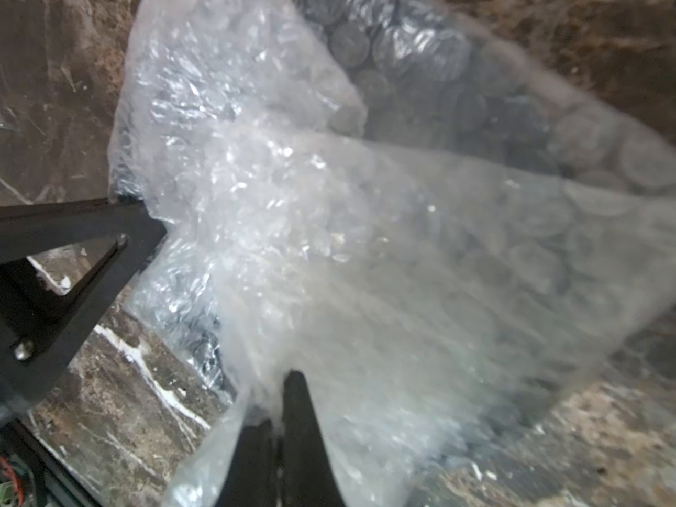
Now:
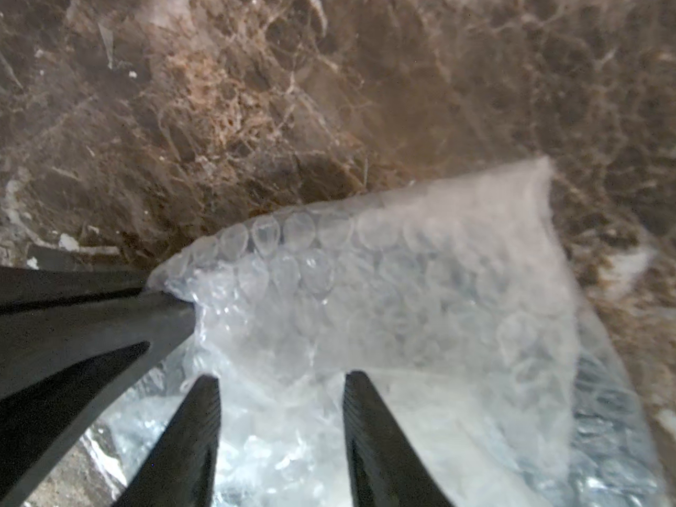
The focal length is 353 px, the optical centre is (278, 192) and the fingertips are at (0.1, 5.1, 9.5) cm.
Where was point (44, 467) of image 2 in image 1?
[74, 336]
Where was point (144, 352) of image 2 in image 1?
[124, 247]
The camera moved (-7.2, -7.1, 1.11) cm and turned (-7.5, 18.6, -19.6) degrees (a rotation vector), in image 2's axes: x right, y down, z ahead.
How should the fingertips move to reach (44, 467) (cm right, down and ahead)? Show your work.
Match in image 1: (74, 336)
Lens distortion: small
With the camera's turn undone = (74, 336) rotated by (7.5, -18.6, 19.6) degrees = (-153, 203)
Disparity in y = 203 - 467 = -264 px
Pixels from centre = 203 - 192 = 11 px
Depth = (focal length * move down - pixels from centre * move ahead) / disparity = (353 * (-7.1) - 11 * 1.11) / (-264) = (-2506.3 - 12.21) / (-264) = -2518.51 / (-264) = 9.5 cm
Right of the camera ~ -6.4 cm
Down from the camera ~ 7.0 cm
Offset = (right, down, depth) - fingertips = (-6.4, 7.0, 9.5) - (0.1, 5.1, 9.5) = (-6.5, 1.9, 0.0) cm
Between the fingers? no
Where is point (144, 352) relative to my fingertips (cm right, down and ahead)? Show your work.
Match in image 1: (124, 247)
Lens distortion: small
With the camera's turn undone = (124, 247) rotated by (7.5, -18.6, 19.6) degrees = (-43, 118)
Disparity in y = 118 - 352 = -234 px
Pixels from centre = 118 - 192 = -74 px
Depth = (focal length * move down - pixels from centre * move ahead) / disparity = (353 * (-7.1) - (-74) * 1.11) / (-234) = (-2506.3 - (-82.14)) / (-234) = -2424.16 / (-234) = 10.4 cm
Right of the camera ~ -4.0 cm
Down from the camera ~ 4.4 cm
Offset = (right, down, depth) - fingertips = (-4.0, 4.4, 10.4) - (0.1, 5.1, 9.5) = (-4.1, -0.7, 0.9) cm
Between the fingers? maybe
